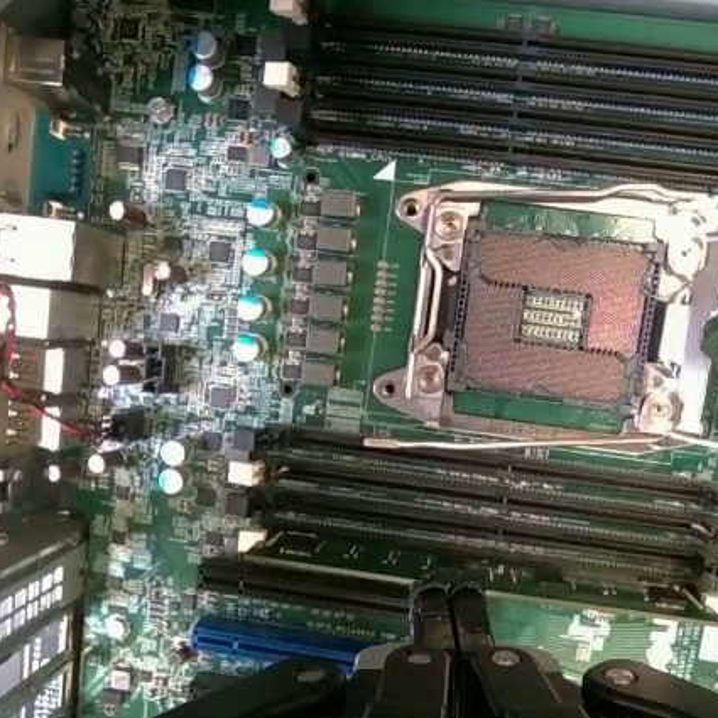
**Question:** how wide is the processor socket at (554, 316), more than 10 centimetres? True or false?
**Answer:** False

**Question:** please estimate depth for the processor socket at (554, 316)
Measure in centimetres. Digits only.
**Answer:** 20.3

